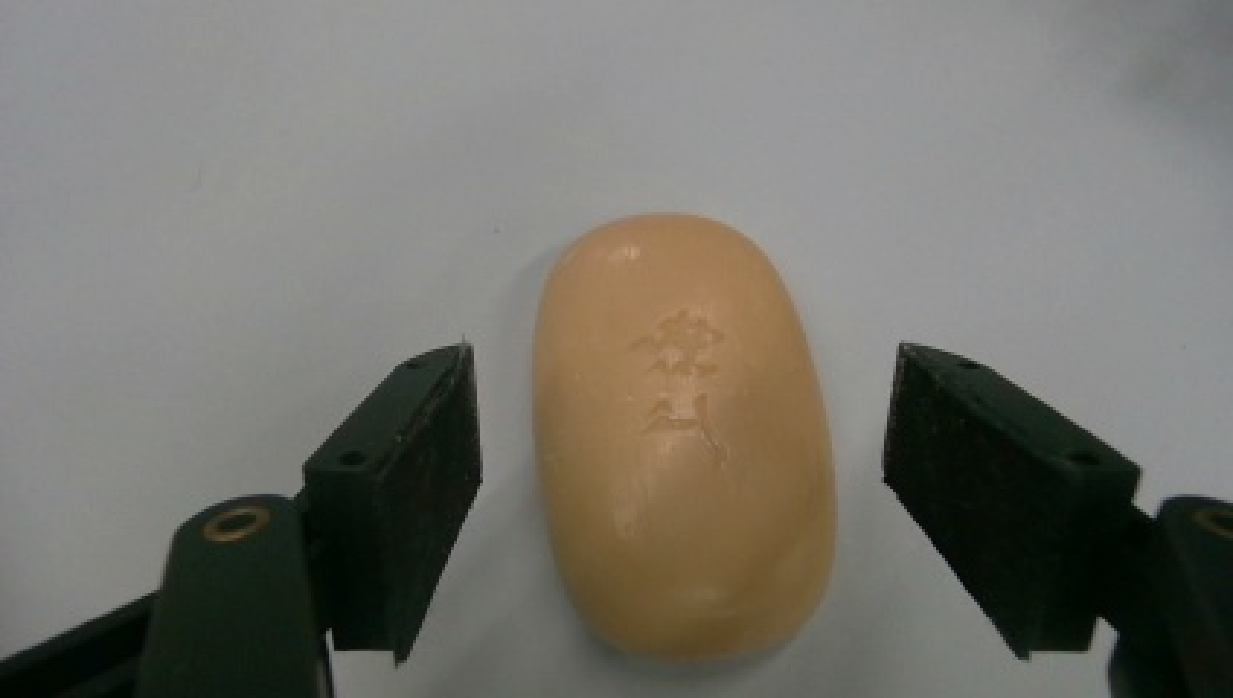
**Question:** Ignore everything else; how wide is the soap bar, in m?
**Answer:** 0.058 m.

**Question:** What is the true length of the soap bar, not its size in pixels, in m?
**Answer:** 0.090 m.

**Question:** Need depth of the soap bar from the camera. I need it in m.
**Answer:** 0.117 m.

